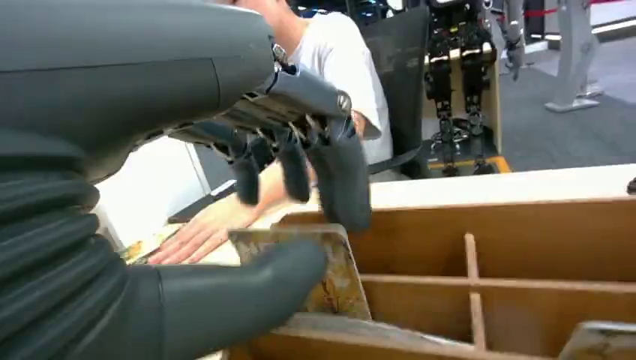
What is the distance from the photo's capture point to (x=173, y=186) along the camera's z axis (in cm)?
56.7

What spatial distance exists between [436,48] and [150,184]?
173.9 cm

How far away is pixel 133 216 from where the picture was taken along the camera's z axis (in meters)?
0.50

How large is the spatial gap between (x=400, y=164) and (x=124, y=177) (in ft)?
1.83

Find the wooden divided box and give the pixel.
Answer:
[525, 240]

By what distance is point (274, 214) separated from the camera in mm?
491

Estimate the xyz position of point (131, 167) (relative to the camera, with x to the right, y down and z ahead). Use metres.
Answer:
(-0.300, -0.021, 0.502)

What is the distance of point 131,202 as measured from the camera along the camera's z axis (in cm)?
49.7

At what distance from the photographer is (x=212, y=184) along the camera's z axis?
0.65 m

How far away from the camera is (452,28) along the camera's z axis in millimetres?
1769

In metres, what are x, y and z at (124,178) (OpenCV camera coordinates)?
(-0.305, -0.005, 0.491)

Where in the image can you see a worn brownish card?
[334,274]

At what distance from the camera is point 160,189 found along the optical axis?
54.5 centimetres

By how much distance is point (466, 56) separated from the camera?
5.788 feet
